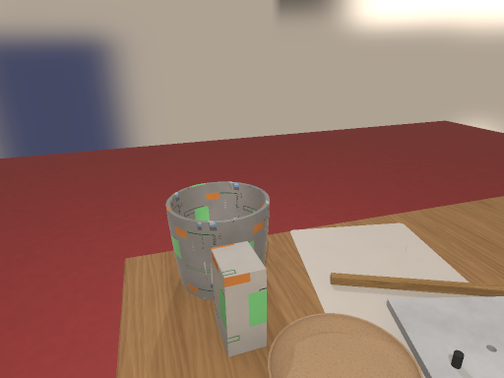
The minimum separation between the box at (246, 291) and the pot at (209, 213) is 2 centimetres.
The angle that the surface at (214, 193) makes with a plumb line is 2°.
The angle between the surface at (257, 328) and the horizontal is 90°.
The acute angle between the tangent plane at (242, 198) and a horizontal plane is 88°.
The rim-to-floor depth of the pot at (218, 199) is 12 centimetres.
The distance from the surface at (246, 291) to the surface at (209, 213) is 21 centimetres.
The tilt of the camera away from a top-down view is 69°.
